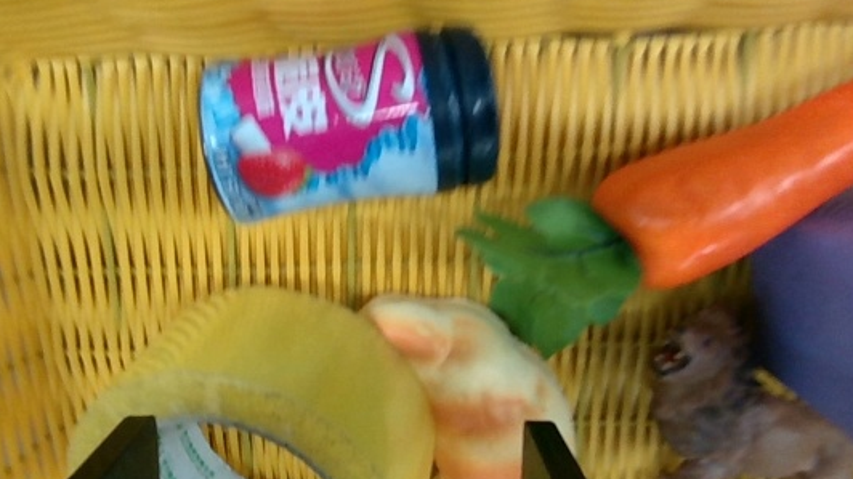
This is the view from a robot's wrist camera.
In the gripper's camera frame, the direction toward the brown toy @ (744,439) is down.
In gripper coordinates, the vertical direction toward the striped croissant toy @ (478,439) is down.
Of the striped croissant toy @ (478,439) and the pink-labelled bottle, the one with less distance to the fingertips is the striped croissant toy.
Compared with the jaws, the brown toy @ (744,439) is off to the right.
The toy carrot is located 0.134 metres from the end effector's fingertips.
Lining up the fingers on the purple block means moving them 0.143 metres right and 0.030 metres up.
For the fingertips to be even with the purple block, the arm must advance 0.017 metres.
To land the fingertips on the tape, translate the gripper 0.021 metres left, 0.003 metres up and 0.005 metres forward.
